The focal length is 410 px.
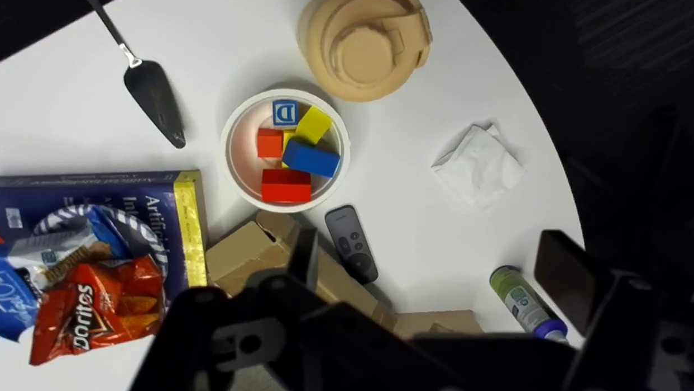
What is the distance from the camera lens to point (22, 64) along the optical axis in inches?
18.65

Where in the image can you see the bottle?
[367,54]

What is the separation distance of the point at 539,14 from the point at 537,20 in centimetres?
1.7

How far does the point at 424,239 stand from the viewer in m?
0.648

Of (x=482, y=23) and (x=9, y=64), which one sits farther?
(x=482, y=23)

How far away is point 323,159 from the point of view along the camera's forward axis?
50.3 centimetres

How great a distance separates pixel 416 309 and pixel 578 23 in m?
1.109

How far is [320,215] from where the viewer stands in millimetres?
605

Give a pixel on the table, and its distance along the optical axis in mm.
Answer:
(424,250), 657 mm

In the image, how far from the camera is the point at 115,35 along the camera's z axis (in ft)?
1.547

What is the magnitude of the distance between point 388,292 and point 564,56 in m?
1.086

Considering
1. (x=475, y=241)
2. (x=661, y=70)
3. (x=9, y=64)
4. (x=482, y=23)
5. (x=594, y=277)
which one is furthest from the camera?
(x=661, y=70)

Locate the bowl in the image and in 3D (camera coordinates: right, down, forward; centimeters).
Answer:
[244, 161], at (-13.1, -4.3, 52.1)

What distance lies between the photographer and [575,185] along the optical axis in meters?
1.521

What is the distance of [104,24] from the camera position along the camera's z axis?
46.7 cm

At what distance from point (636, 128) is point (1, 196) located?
1749 millimetres

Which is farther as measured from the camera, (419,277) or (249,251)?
(419,277)

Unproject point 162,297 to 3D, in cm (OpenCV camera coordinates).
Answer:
(-23.4, 12.9, 52.0)

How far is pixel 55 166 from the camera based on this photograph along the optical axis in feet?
1.727

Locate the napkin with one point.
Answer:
[479,168]

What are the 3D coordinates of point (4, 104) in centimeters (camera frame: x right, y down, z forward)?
(-40.8, -10.8, 48.8)
